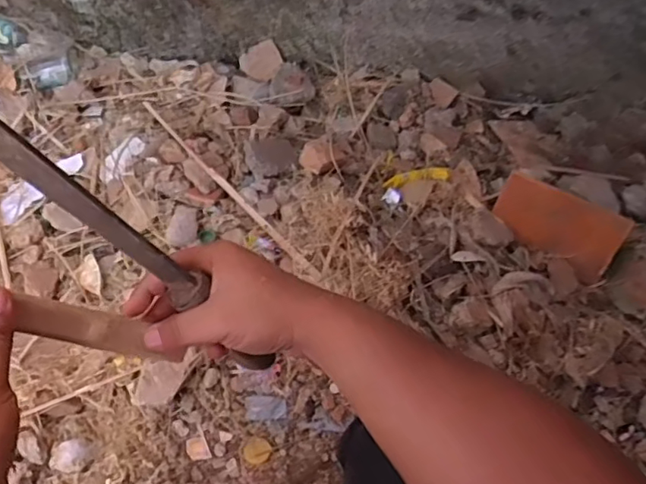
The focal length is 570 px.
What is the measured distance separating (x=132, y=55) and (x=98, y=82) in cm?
11.2

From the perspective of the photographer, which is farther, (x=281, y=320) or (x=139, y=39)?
(x=139, y=39)

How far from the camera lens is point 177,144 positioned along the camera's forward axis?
108.8 cm

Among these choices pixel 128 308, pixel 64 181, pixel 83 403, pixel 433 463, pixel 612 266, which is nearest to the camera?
pixel 64 181

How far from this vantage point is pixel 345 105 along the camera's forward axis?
3.891 feet

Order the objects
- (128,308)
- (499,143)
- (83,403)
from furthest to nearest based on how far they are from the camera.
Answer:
(499,143), (83,403), (128,308)

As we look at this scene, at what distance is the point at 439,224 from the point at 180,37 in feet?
2.333

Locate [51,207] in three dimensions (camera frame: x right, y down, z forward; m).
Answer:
(-0.493, -0.063, 1.010)

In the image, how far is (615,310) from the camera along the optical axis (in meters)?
0.937

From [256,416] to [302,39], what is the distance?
31.43 inches

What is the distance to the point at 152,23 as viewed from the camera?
1.223 m

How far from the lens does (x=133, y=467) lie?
788 mm

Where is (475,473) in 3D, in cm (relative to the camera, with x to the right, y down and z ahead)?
(9.0, 13.7, 34.1)

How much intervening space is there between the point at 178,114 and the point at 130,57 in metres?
0.254

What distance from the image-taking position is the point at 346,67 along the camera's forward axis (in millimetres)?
1255

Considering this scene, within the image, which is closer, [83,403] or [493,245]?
[83,403]

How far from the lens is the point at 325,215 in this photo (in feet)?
3.161

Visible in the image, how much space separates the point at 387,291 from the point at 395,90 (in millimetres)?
522

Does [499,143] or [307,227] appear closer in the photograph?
[307,227]

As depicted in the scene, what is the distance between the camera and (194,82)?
3.937 ft

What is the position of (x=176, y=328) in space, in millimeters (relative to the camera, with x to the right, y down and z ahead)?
(-101, 59, 387)

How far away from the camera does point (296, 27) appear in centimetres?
121.4

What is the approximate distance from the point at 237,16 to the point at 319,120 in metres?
0.282
